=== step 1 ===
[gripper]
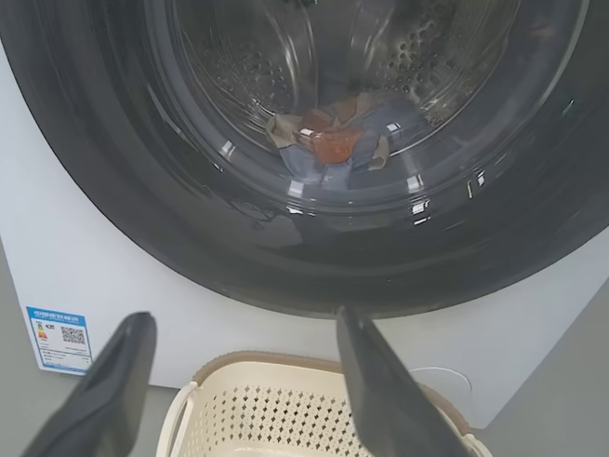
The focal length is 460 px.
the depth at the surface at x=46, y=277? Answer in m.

0.445 m.

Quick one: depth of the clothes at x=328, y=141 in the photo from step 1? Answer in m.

Estimated at 0.415 m.

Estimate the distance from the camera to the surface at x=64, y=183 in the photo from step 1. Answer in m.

That's 0.382 m.

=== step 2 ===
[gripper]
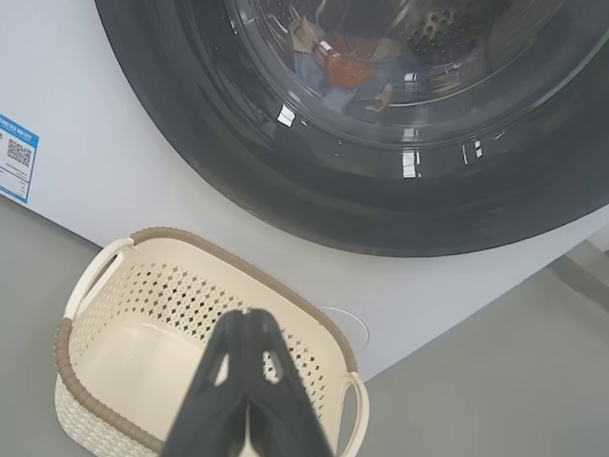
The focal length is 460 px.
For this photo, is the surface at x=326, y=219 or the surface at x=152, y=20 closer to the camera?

Pretty sure it's the surface at x=152, y=20.

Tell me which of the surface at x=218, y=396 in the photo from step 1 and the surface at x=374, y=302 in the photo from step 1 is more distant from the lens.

the surface at x=218, y=396 in the photo from step 1

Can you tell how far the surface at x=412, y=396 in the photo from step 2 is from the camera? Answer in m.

Close to 0.711 m.

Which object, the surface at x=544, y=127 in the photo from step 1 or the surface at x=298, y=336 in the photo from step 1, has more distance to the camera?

The surface at x=298, y=336 in the photo from step 1 is more distant.

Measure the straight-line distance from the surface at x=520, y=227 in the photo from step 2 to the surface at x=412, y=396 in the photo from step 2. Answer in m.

I get 0.398 m.

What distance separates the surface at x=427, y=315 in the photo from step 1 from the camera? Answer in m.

Somewhere near 0.477 m.

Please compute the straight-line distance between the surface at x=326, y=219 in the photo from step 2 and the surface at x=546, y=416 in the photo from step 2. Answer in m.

Just about 0.718 m.

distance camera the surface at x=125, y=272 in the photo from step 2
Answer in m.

About 0.466 m.

